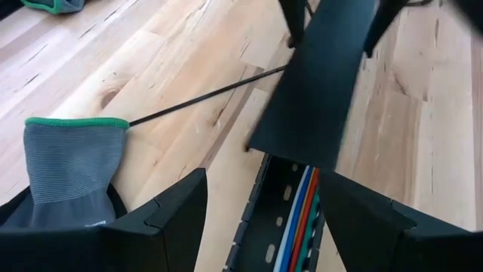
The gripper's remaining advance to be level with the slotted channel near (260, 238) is 0.056m.
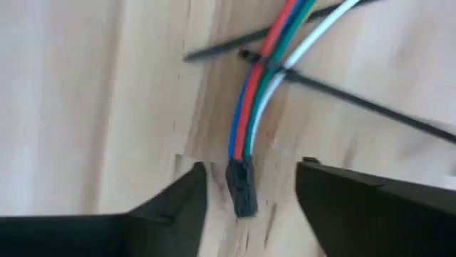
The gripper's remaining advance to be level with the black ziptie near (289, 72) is 0.036m.
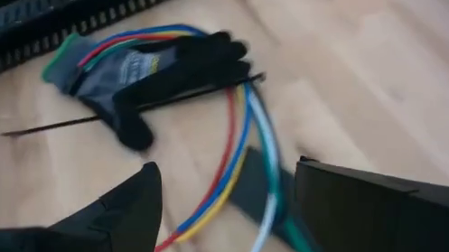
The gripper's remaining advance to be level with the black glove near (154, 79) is 0.196m.
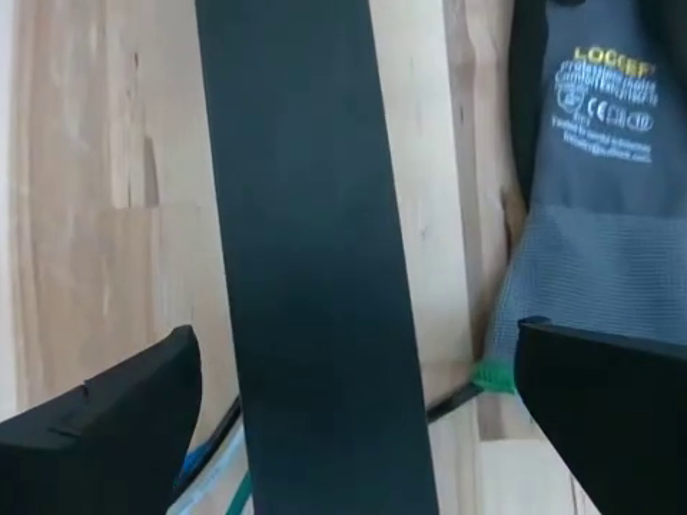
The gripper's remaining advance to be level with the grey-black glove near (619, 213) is 0.068m.
